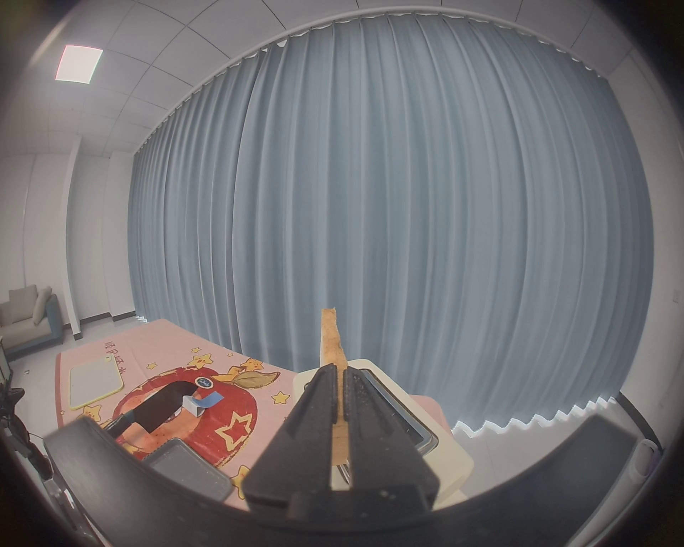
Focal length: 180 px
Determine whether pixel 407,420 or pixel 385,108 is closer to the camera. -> pixel 407,420
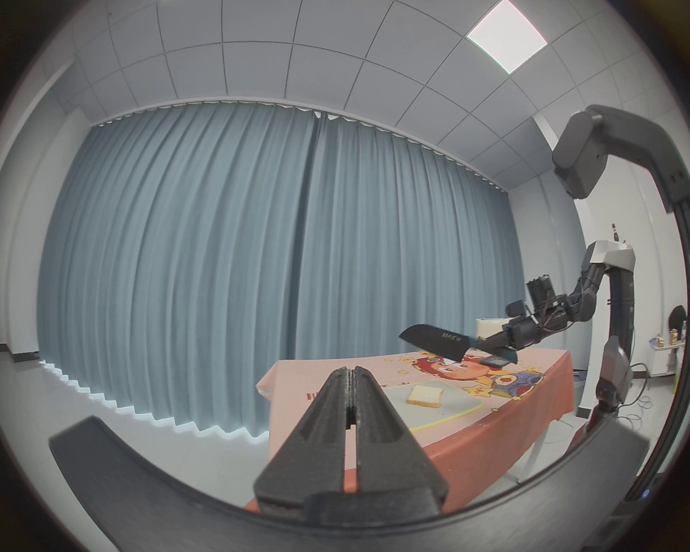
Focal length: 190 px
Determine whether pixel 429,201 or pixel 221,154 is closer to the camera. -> pixel 221,154
